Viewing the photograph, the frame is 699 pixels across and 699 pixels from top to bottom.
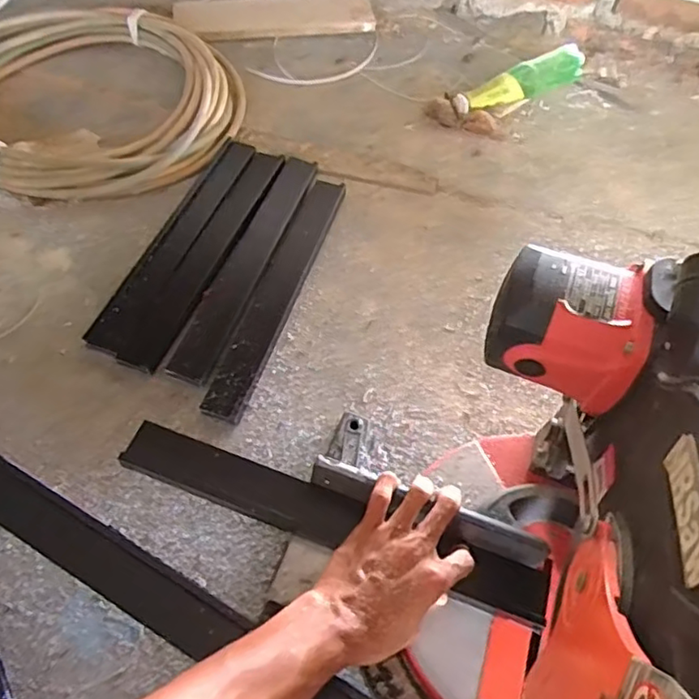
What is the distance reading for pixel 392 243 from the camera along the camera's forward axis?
32.43 inches

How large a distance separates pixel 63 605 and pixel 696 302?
57.5cm

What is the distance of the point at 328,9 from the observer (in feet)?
3.452

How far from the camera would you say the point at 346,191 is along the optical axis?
0.851 m

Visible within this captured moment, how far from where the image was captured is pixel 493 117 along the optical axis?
37.33 inches

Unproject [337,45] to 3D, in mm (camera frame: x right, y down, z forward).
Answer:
(-21, -523, 1036)

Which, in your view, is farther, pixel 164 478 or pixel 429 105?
pixel 429 105

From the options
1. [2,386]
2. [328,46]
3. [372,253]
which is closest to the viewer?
[2,386]

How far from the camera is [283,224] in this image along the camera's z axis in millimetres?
811

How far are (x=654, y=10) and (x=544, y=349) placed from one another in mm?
889

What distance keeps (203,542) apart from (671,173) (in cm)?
83.1

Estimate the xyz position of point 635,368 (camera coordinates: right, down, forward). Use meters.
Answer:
(0.196, 0.013, 0.428)

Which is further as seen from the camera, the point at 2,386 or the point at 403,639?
the point at 2,386

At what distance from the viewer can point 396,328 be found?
2.485 ft

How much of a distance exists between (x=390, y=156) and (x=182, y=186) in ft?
1.005

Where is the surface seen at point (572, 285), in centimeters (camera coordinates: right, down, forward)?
(16.3, -4.7, 45.3)

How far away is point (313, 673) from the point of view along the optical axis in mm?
391

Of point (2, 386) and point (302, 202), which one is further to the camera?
point (302, 202)

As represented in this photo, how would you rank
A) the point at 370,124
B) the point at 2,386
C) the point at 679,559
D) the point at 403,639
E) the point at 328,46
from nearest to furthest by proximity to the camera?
1. the point at 679,559
2. the point at 403,639
3. the point at 2,386
4. the point at 370,124
5. the point at 328,46

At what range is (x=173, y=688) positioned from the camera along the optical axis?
32.6cm

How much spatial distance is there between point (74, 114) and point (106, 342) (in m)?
0.452

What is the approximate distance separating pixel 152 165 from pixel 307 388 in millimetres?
387

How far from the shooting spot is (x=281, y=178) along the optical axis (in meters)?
0.849
